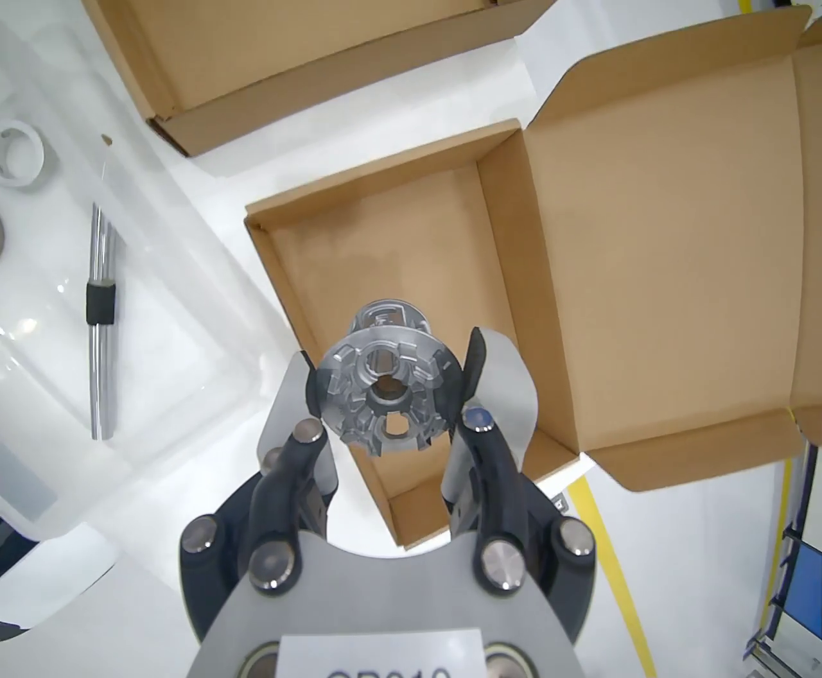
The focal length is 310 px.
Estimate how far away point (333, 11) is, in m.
0.225
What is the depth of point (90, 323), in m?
0.227
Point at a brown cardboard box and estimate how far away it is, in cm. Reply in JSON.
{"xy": [640, 239], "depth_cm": 22.9}
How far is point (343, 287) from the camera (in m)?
0.280
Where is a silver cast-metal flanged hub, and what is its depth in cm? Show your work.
Position in the image: (383, 382)
Edges: (346, 336), (433, 437)
Span in the image = √((433 − 346)² + (437 − 336)²) = 133 px
Actual span ≈ 5.2 cm
Depth = focal length × actual span / span in the image = 310 × 5.2 / 133 = 12.1 cm
